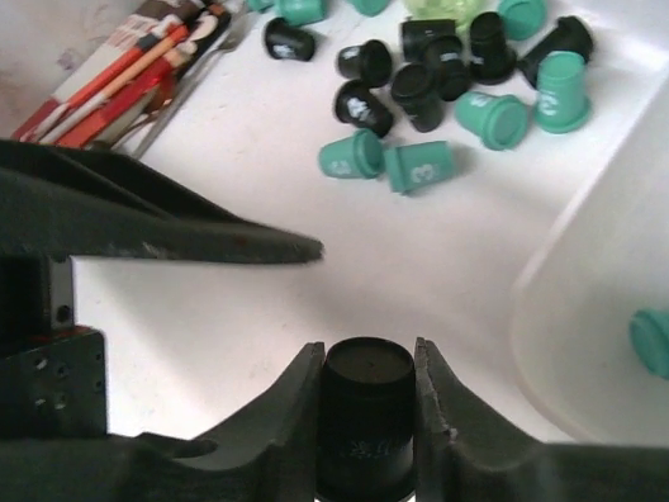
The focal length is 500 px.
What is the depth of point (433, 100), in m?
0.35
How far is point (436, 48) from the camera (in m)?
0.36
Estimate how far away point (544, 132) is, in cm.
33.4
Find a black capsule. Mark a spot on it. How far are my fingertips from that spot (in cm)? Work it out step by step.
Where the fingertips would meet: pixel (349, 357), depth ≈ 14.9 cm
Black capsule: pixel (366, 426), depth ≈ 10.2 cm
Ahead = object depth − fingertip depth = 10.2 − 14.9 = -4.7 cm
Right of the fingertips ≈ 0.5 cm
Down from the fingertips ≈ 0.8 cm
Distance = √(ahead² + right² + down²) = √((-4.7)² + 0.5² + 0.8²) = 4.8 cm
